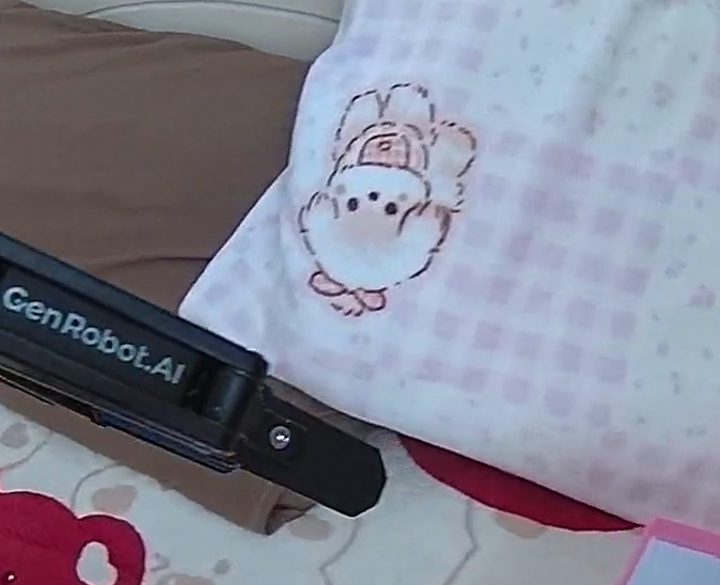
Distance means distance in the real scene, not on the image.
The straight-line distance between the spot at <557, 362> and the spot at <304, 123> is 8.8 inches.
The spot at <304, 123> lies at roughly 20.6 inches from the camera.
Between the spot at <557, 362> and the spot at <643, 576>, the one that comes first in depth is the spot at <643, 576>.
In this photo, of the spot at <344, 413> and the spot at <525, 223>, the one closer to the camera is the spot at <525, 223>.
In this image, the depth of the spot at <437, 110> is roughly 19.0 inches.
